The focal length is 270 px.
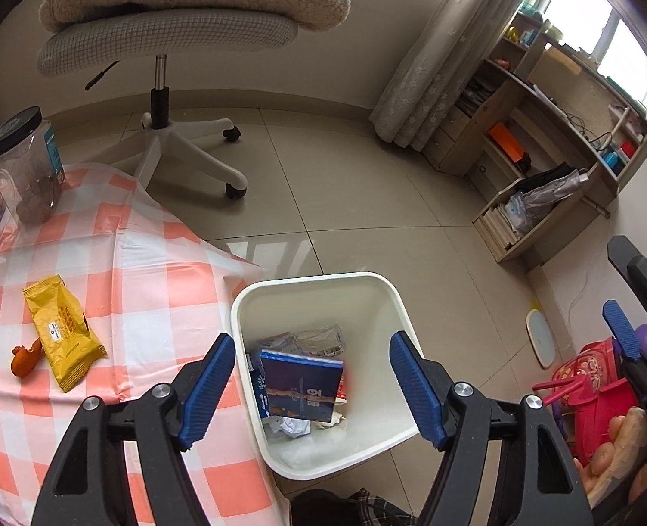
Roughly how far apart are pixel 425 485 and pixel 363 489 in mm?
227

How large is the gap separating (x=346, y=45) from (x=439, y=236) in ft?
3.128

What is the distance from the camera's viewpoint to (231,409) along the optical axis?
0.705 ft

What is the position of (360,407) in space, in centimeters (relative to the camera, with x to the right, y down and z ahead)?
(7.0, 25.9, 42.5)

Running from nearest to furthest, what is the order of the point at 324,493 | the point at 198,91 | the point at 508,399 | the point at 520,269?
1. the point at 324,493
2. the point at 508,399
3. the point at 198,91
4. the point at 520,269

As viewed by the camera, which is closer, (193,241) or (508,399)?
(193,241)

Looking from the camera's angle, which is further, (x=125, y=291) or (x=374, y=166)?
(x=374, y=166)

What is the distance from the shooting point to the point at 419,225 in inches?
37.32

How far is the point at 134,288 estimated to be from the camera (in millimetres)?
238

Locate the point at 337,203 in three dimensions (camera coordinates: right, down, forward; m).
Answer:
(0.045, -0.193, 0.846)

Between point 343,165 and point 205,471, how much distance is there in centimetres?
101.9

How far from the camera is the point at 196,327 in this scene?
0.814 feet

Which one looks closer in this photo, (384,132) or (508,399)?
(508,399)

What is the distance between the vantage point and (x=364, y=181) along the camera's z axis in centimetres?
97.5

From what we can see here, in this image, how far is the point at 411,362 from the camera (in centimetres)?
9.0

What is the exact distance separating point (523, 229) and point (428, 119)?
2.247 feet

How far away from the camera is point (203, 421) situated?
0.224 feet

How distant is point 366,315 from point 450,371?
443mm

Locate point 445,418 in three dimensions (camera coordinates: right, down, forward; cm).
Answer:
(3.7, 4.6, 6.4)

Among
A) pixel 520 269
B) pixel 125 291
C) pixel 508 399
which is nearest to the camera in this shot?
pixel 125 291

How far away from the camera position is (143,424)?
5.0cm

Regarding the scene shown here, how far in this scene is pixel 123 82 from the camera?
661 millimetres

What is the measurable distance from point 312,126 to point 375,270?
2.481 ft
